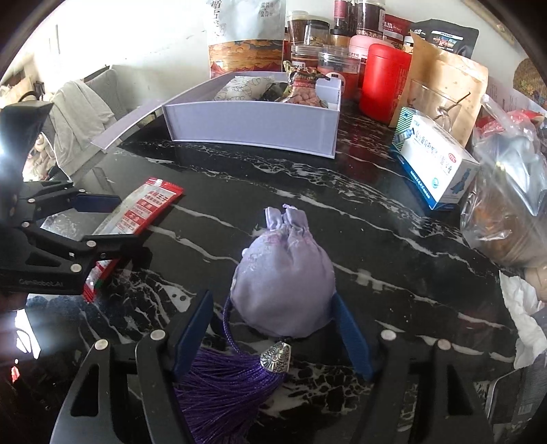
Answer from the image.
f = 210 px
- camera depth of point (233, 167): 22 centimeters.
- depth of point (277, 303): 10 centimeters.
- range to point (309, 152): 23 centimeters.
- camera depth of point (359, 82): 32 centimeters.
